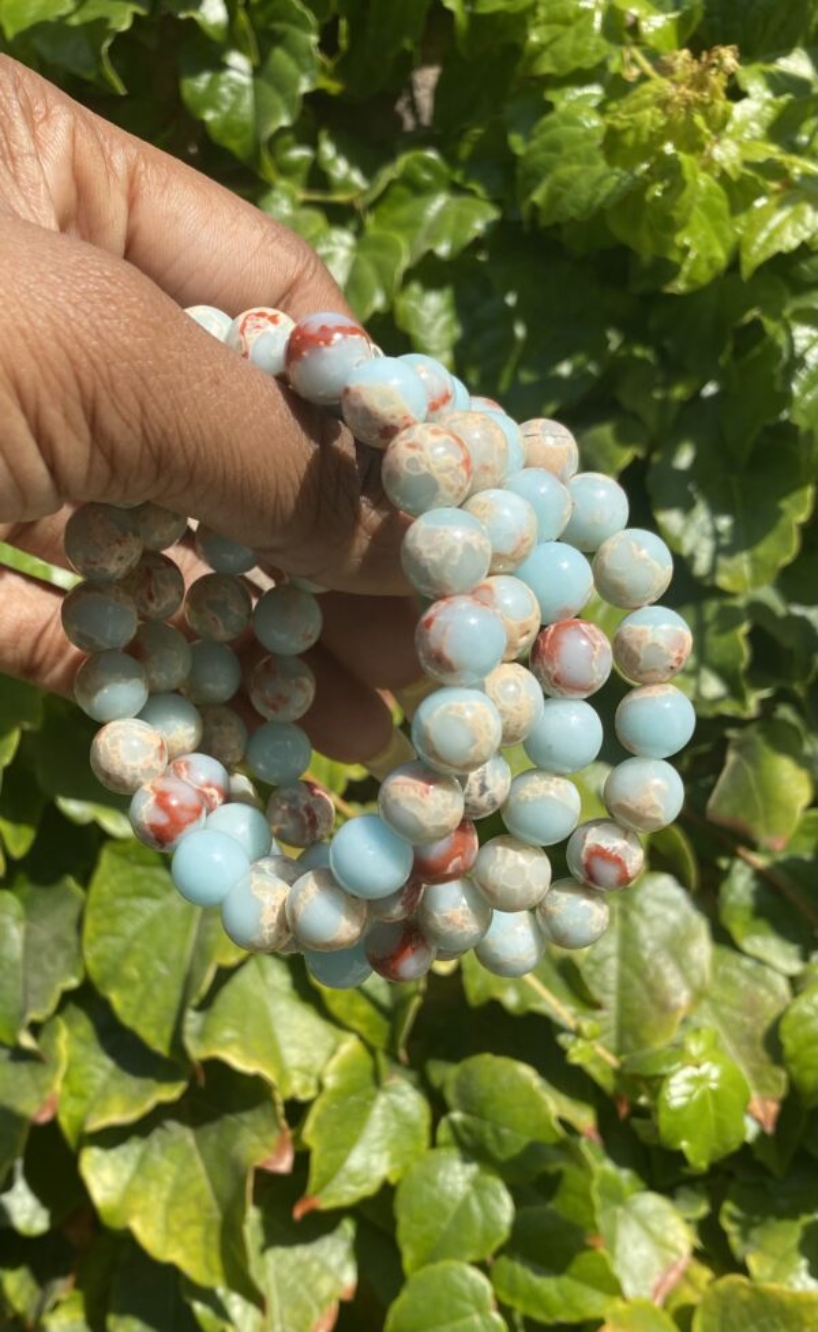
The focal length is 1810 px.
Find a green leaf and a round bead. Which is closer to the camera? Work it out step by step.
Green leaf: pixel (188, 1175), depth ≈ 34.4 cm
Round bead: pixel (460, 641), depth ≈ 18.8 cm
Depths: 18.8 < 34.4
Closer: round bead
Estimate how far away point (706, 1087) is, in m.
0.33
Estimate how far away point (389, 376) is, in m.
0.19
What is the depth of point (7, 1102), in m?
0.34
